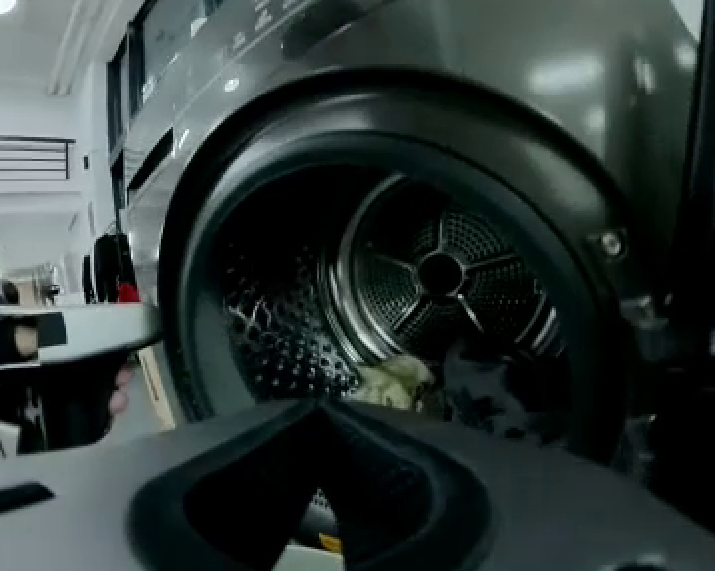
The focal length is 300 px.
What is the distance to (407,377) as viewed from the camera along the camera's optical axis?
1.551 ft

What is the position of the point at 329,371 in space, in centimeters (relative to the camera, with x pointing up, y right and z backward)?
(-19.3, -6.0, -66.4)

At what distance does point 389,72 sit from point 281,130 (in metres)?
0.097

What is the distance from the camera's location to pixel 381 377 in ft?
1.502

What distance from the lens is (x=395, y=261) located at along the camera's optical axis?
68.7 cm

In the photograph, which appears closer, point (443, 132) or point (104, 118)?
point (443, 132)

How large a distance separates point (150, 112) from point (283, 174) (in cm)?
24.0

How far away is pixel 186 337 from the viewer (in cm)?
33.2

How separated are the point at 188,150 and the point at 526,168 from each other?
0.901 feet

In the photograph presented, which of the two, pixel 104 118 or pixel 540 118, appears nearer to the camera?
pixel 540 118

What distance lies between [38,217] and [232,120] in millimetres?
5749

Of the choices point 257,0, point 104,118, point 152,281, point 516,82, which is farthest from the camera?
point 104,118

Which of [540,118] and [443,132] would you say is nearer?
[540,118]

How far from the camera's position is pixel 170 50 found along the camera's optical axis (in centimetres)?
222.8

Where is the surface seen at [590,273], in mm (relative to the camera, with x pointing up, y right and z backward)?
(4, 120, -137)

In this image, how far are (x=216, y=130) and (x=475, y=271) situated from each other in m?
0.545

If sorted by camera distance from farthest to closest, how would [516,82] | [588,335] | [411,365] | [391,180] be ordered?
[391,180] > [411,365] > [588,335] > [516,82]

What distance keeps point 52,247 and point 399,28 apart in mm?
5751

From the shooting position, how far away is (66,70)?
277.5cm

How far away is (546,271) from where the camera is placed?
0.148 m

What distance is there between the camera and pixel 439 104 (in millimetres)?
153

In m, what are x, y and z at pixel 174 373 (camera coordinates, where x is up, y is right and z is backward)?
(-0.121, -0.236, -0.344)

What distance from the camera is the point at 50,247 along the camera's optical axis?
325.7 centimetres
